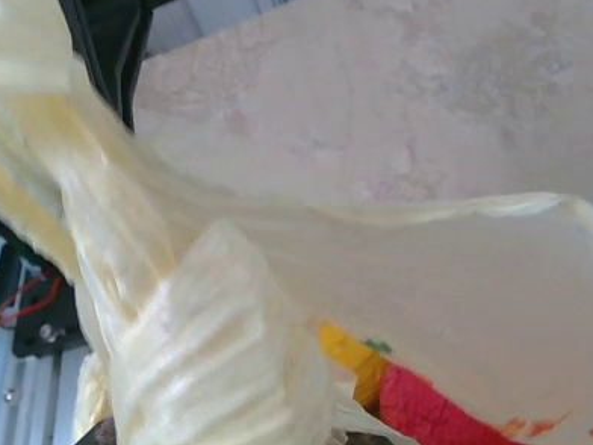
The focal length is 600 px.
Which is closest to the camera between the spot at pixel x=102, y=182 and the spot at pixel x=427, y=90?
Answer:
spot at pixel x=102, y=182
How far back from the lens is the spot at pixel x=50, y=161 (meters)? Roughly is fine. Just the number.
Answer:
0.09
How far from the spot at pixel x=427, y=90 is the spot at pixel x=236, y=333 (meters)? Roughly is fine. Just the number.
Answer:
0.43
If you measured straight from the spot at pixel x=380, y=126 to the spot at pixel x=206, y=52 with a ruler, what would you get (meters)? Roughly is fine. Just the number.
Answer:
0.23
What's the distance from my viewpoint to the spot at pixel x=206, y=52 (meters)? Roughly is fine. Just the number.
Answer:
0.61
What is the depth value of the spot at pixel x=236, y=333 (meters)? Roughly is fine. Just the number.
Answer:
0.08
